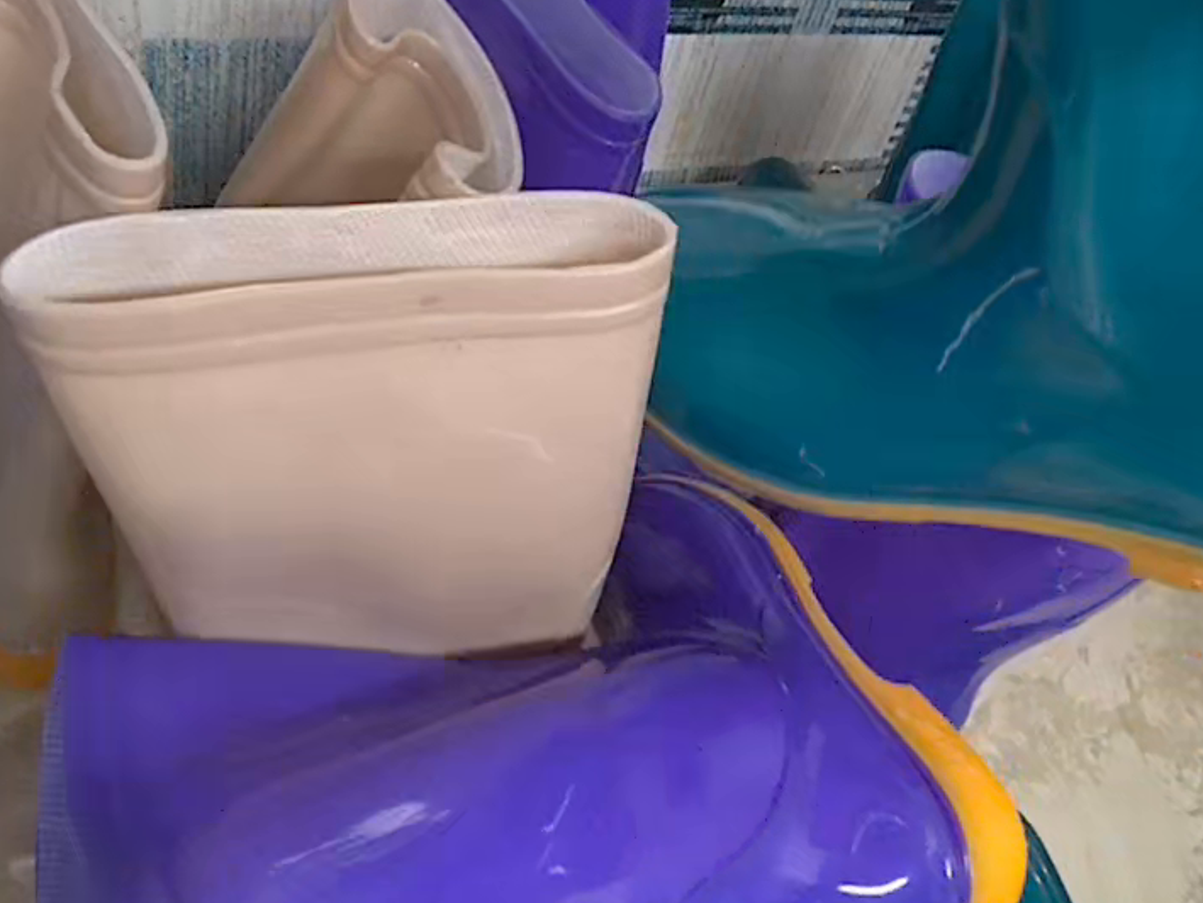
Prompt: With x increasing rightward, is the step dx from the image centre to the beige boot at (350,392) positive?
Response: no

Prompt: Would the beige boot at (350,392) get closer to the centre if the camera's view shifted right?
Response: no

